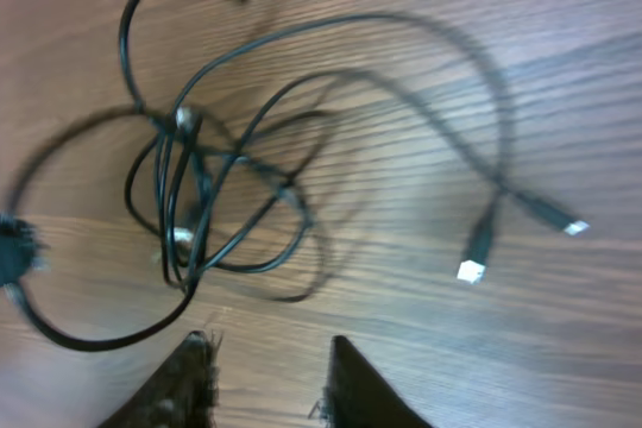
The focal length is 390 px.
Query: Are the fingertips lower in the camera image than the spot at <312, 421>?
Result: no
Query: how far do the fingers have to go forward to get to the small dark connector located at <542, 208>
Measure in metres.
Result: 0.153 m
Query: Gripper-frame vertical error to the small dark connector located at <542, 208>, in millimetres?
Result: 28 mm down
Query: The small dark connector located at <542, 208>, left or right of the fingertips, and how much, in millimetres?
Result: 169 mm to the right
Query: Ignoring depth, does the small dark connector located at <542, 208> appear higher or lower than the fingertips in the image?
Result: higher
